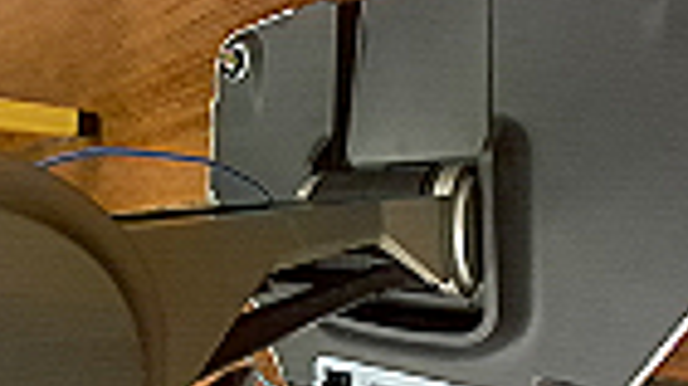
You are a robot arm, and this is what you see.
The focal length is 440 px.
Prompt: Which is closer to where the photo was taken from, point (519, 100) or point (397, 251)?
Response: point (397, 251)

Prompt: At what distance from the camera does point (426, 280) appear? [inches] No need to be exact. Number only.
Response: 14

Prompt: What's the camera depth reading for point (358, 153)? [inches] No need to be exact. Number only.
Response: 22

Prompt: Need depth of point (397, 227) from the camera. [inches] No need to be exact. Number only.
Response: 13

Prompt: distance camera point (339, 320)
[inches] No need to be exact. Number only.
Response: 20

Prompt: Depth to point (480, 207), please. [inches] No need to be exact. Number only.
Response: 16

